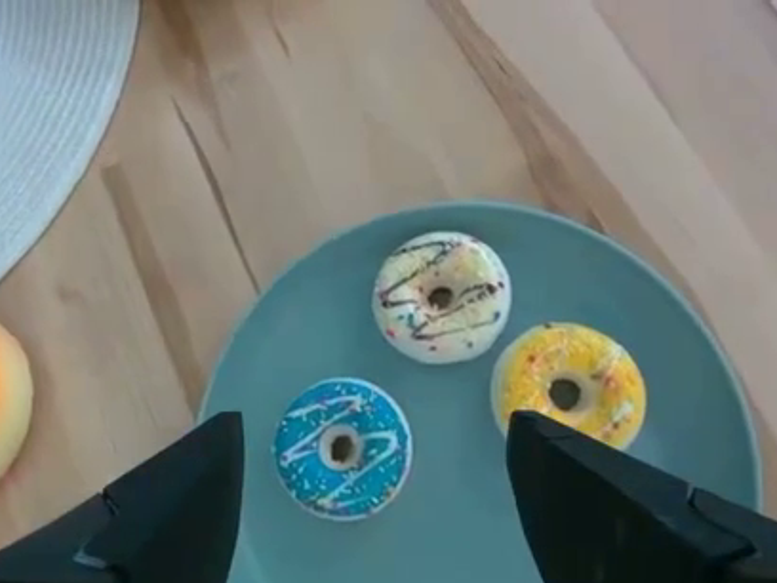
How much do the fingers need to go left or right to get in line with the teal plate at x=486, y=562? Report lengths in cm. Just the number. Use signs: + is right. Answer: 4.4
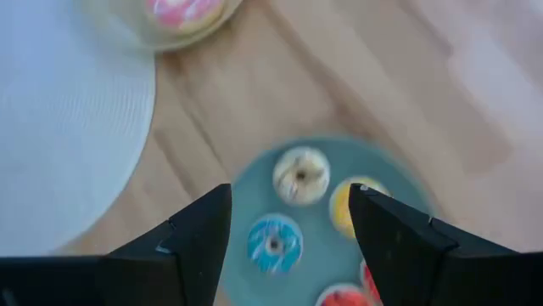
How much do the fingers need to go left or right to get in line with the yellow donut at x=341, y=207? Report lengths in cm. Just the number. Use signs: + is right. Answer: 4.9
